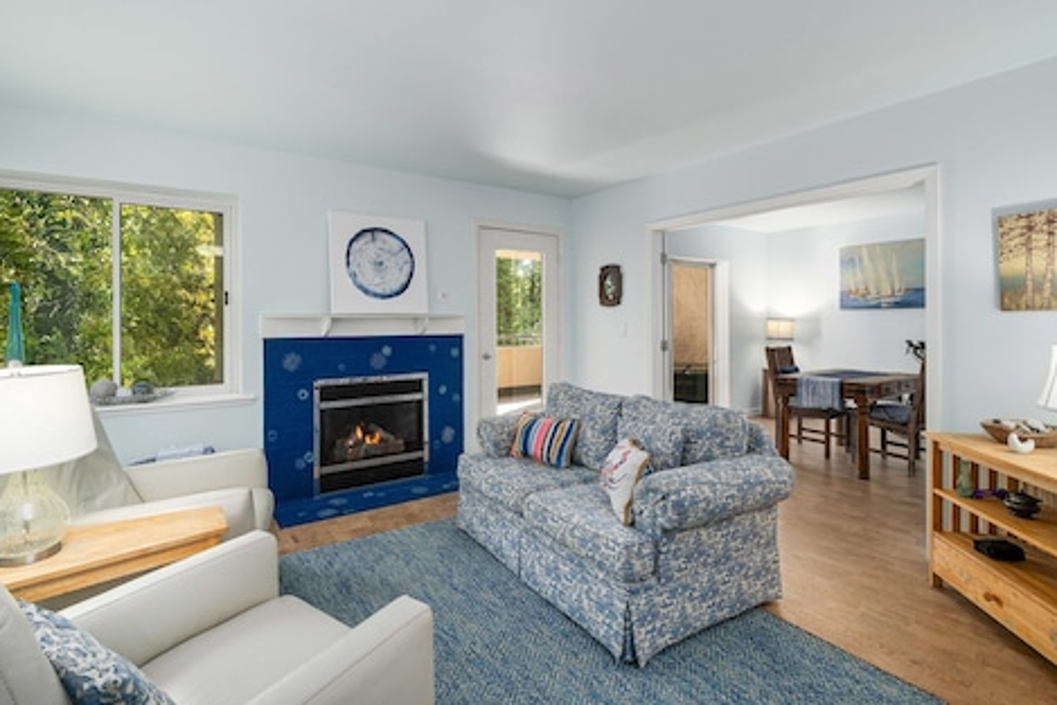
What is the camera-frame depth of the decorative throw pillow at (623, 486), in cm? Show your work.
Opposite edges: (638, 442), (615, 516)
Actual span parallel to the image plane ≈ 31.6 cm
Span in the image = √((638 - 615)² + (516 - 442)²) = 77 px
Focal length ≈ 550 px
Depth = focal length · actual span / span in the image = 550 · 31.6 / 77 = 225.7 cm
